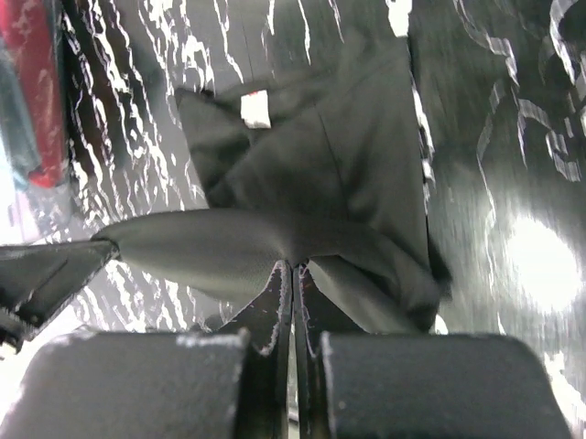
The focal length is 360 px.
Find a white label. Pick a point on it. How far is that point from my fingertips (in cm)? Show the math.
Where the fingertips would meet: pixel (292, 270), depth ~ 14.9 cm
White label: pixel (255, 102), depth ~ 30.3 cm
Forward = object depth - fingertip depth = 30.3 - 14.9 = 15.4 cm
Right of the fingertips ~ -3.3 cm
Down from the fingertips ~ -12.1 cm
Distance = sqrt(forward**2 + right**2 + down**2) = sqrt(15.4**2 + (-3.3)**2 + (-12.1)**2) = 19.9 cm
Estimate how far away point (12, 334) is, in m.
0.243
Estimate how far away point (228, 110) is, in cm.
32.1
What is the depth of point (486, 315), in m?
0.254
